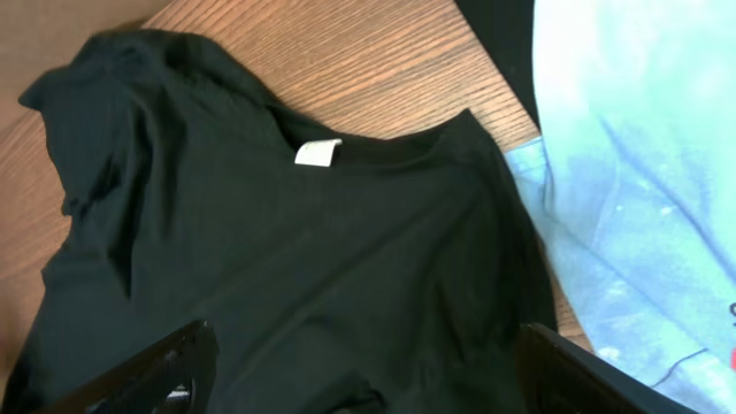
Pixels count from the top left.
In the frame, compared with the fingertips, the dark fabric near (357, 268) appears higher.
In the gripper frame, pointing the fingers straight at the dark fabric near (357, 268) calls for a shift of 0.007 m to the left and 0.091 m down.
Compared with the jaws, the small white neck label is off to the left.
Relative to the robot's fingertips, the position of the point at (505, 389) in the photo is lower.
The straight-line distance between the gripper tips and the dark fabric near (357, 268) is 0.191 m.
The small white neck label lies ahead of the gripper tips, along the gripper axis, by 0.216 m.
